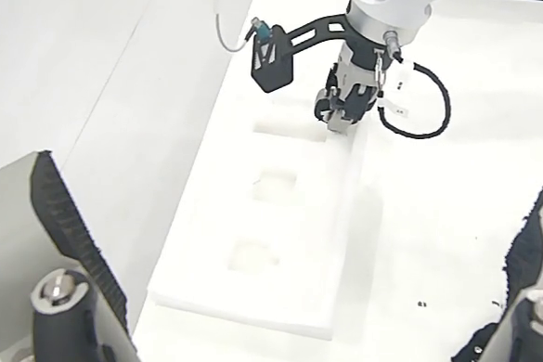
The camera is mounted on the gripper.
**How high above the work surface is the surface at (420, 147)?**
About 0.0 centimeters.

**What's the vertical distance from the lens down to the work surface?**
About 49.5 centimeters.

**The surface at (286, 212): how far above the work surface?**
About 2.7 centimeters.

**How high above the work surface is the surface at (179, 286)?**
About 3.3 centimeters.

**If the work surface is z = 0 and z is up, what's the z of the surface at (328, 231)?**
About 3.3 centimeters.

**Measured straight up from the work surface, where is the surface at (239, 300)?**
About 3.0 centimeters.

